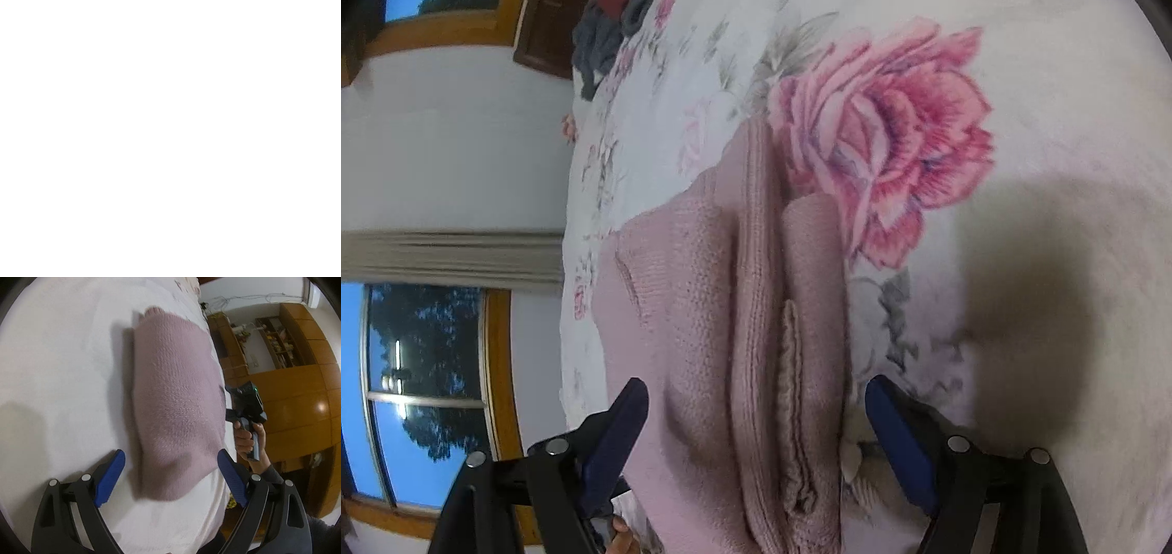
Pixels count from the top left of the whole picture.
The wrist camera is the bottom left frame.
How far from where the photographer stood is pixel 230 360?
1.485 meters

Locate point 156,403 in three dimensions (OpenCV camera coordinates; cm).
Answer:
(-1.1, -1.0, 9.6)

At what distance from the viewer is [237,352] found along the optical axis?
56.24 inches

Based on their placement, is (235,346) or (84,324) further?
(235,346)

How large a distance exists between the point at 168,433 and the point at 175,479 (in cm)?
3.9

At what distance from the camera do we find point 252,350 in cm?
177.5

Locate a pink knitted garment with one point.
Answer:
(175, 405)

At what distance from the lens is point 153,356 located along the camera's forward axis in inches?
3.83

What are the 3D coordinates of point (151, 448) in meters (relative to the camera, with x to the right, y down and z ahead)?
(-0.015, 0.024, 0.096)

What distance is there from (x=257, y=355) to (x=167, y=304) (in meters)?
2.280

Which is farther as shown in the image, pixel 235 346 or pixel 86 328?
pixel 235 346

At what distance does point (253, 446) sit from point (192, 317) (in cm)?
45.2

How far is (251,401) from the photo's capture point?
9.91 inches

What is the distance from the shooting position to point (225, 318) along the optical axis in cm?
146.9

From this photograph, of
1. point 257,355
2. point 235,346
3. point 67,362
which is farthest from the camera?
point 257,355

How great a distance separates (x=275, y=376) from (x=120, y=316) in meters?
1.738

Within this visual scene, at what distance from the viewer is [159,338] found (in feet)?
0.316

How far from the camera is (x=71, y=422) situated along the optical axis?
63 mm

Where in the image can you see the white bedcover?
(60,367)
